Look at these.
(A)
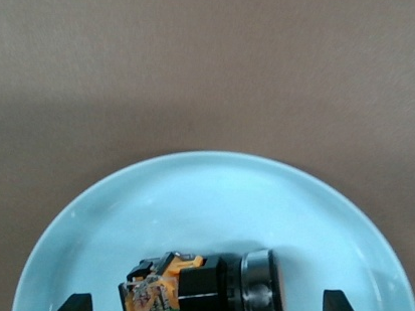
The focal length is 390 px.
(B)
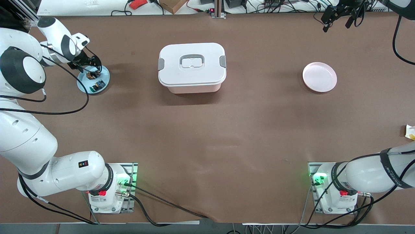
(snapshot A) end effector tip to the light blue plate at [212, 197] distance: 4.4cm
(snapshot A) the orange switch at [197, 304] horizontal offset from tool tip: Left by 0.5cm
